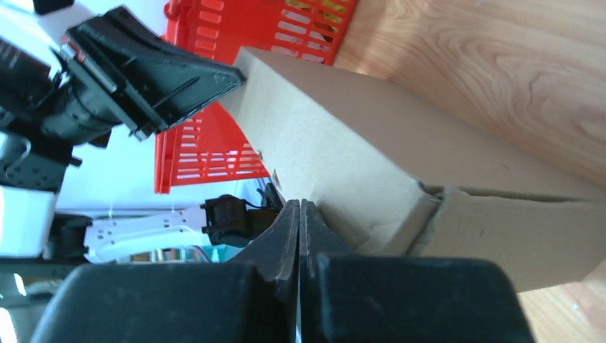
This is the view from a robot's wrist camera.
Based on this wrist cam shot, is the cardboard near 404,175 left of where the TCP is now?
No
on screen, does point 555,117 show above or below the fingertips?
Above
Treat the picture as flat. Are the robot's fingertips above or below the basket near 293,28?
Below
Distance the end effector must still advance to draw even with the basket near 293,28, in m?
0.334
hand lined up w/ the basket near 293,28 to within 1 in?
No
